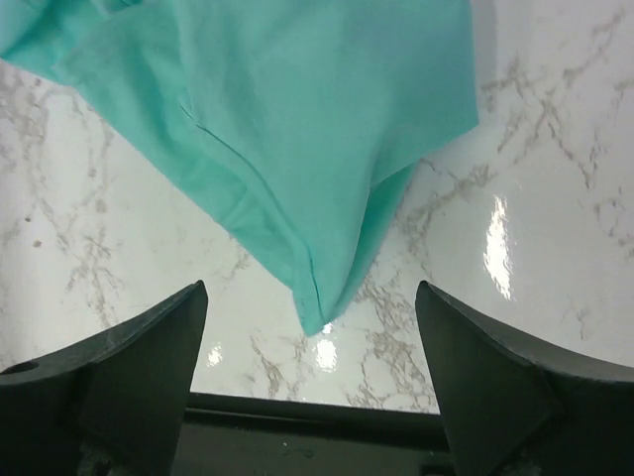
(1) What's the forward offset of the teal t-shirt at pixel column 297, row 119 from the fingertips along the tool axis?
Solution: The forward offset of the teal t-shirt at pixel column 297, row 119 from the gripper's fingertips along the gripper's pointing direction is 0.110 metres.
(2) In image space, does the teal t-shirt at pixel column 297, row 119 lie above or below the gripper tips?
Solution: In the photo, the teal t-shirt at pixel column 297, row 119 is above the gripper tips.
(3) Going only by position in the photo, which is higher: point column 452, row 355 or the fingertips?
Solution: In the photo, the fingertips appear higher than point column 452, row 355.
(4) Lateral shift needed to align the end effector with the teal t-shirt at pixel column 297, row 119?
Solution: I need to move sideways to line up with the teal t-shirt at pixel column 297, row 119, and the move is 0.007 metres left.
